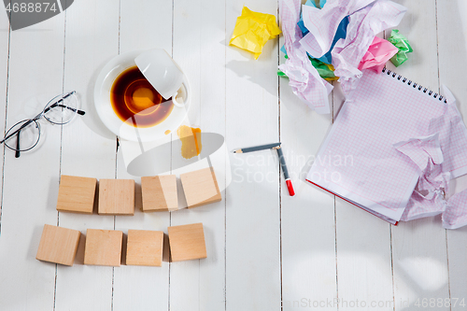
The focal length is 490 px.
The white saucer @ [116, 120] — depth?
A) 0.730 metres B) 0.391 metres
A
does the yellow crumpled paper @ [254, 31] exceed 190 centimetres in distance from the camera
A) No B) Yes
A
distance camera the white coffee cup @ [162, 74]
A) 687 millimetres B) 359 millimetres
A
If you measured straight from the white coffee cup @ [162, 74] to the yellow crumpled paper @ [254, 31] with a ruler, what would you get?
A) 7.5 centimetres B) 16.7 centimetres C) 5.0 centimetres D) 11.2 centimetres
B
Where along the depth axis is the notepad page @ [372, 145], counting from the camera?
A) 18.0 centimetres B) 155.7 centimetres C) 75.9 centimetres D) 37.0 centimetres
C
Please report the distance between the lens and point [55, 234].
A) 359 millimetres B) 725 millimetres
B
